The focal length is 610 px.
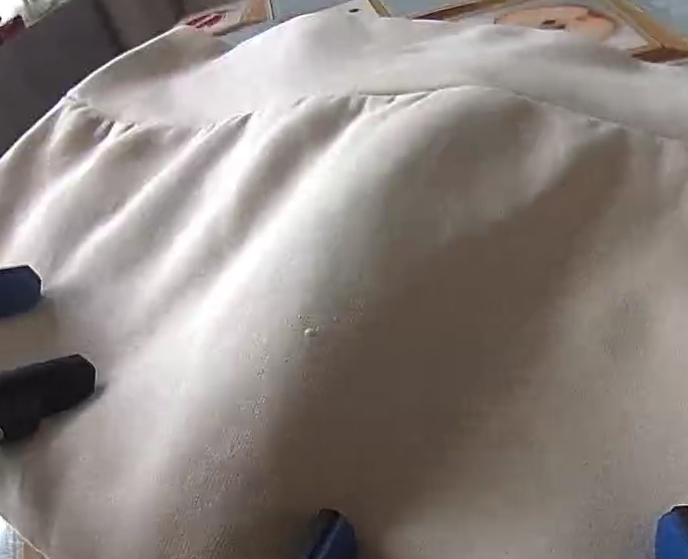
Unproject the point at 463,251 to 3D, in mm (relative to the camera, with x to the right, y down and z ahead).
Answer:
(28, -7, 145)

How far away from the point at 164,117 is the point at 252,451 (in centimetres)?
19.3

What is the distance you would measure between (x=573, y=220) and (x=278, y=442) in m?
0.09

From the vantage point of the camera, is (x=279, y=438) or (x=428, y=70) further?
(x=428, y=70)

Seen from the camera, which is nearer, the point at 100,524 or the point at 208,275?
the point at 100,524

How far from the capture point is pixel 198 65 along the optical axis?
316 mm

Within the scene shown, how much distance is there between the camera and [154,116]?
0.28m

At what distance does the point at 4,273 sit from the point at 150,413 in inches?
3.99

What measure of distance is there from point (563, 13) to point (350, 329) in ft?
0.95

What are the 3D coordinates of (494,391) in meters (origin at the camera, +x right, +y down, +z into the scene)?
(0.033, 0.024, 0.129)

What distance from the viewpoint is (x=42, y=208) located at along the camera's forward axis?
251mm

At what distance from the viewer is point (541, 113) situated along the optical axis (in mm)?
169

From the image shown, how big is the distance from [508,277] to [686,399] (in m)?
0.05

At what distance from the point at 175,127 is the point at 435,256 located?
0.528ft

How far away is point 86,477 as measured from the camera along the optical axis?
0.14 m

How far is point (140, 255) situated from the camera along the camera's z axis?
20.4 centimetres

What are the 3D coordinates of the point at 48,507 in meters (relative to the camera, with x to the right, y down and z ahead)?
(-0.083, 0.055, 0.144)

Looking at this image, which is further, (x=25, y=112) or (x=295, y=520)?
(x=25, y=112)

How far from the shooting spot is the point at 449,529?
0.370 ft

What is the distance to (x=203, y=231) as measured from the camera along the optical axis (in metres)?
0.19

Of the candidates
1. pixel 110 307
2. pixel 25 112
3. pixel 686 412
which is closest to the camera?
pixel 686 412

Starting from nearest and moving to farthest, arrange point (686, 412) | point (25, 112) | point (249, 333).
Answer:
point (686, 412), point (249, 333), point (25, 112)

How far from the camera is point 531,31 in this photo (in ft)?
0.75
